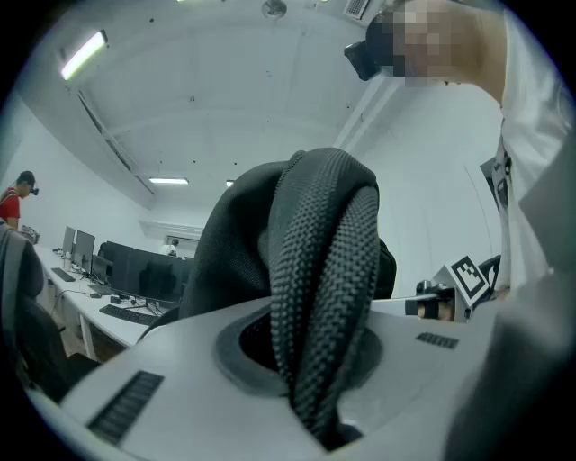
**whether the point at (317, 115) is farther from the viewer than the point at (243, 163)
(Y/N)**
N.

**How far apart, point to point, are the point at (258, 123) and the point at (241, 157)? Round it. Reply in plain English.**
Measured in 3D, the distance from the point at (258, 123) to the point at (241, 157) is 3 feet.

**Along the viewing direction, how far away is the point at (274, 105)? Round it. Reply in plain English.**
Measured from the camera, the point at (274, 105) is 5 feet away.

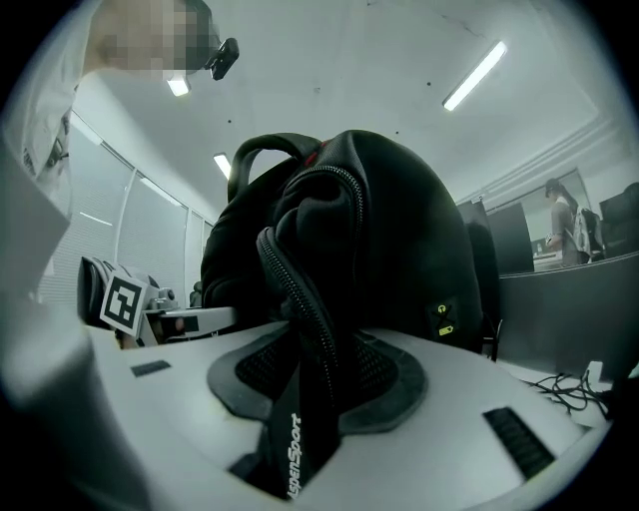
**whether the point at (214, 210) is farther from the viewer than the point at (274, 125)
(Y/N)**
Y.

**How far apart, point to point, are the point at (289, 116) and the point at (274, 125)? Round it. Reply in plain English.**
Measured in 3D, the distance from the point at (289, 116) to the point at (274, 125) is 1 foot.

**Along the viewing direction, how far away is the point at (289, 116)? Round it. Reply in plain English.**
Measured from the camera, the point at (289, 116) is 6 feet away.

